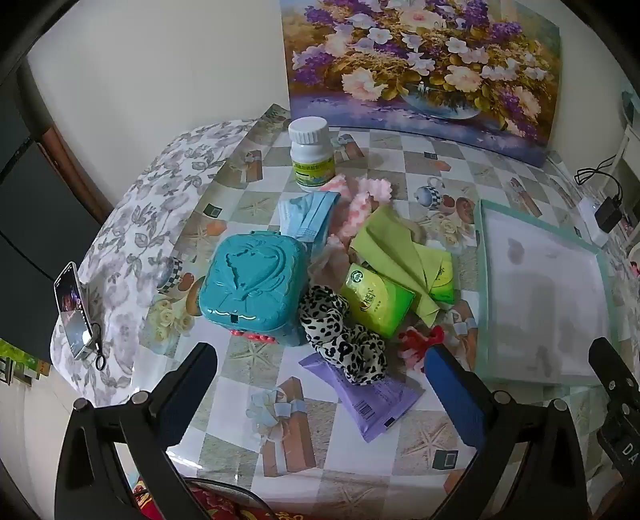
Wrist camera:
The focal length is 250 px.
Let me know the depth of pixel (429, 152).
37.8 centimetres
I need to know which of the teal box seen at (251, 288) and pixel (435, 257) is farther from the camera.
pixel (435, 257)
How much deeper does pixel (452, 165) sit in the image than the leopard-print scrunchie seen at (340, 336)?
17.7 centimetres
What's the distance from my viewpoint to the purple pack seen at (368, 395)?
18.7 centimetres
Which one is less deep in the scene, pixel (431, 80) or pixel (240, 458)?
pixel (240, 458)
